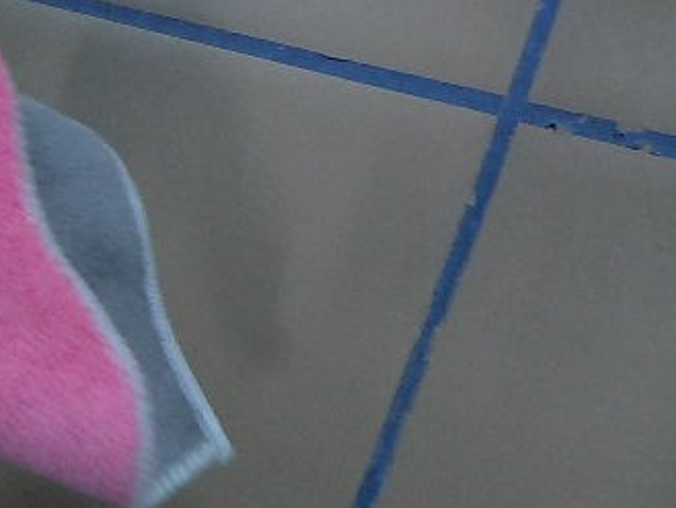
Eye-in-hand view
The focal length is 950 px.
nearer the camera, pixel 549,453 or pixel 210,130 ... pixel 549,453
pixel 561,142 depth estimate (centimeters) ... 40.0
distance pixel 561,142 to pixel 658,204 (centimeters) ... 4.9
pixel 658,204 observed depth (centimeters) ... 37.7
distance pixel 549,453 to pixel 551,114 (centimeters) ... 14.3
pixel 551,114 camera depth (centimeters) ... 40.5
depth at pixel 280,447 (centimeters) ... 41.7
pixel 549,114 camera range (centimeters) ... 40.6
